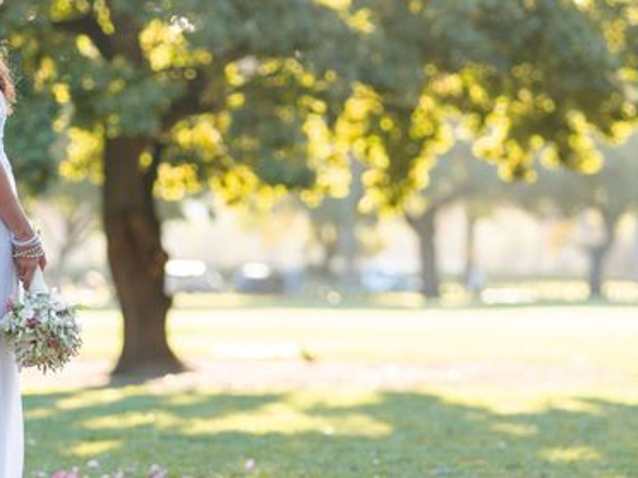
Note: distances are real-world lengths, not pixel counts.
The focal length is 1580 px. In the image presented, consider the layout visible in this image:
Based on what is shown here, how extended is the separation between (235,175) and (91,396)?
5921mm

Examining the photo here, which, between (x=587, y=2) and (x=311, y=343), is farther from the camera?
(x=311, y=343)

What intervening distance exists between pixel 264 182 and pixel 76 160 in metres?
5.69

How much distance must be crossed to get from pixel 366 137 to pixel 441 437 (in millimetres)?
10495

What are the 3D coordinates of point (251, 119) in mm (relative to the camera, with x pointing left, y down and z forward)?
(838, -1484, 19503)

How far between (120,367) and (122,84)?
5.19 m

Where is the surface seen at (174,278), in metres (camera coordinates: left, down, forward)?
(6.87, 1.87, 74.54)

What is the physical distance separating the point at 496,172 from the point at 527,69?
137 ft

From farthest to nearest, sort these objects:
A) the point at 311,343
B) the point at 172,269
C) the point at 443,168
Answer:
the point at 172,269 > the point at 443,168 > the point at 311,343

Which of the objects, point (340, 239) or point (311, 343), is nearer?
point (311, 343)

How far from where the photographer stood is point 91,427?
13793 mm

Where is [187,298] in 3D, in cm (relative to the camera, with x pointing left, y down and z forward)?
(528, 242, 6335)

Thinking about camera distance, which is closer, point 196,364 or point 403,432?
point 403,432

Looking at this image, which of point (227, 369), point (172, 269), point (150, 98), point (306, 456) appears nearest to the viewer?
point (306, 456)

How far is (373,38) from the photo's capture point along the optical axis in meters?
17.9

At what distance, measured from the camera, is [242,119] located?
64.0 feet

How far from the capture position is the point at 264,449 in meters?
12.1

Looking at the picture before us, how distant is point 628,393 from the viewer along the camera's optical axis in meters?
18.7

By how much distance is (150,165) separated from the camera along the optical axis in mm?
21174

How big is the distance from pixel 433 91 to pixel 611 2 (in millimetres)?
2727

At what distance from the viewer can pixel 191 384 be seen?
19.9m

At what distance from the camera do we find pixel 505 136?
22.7 metres

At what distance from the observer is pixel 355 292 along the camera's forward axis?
70.5 metres
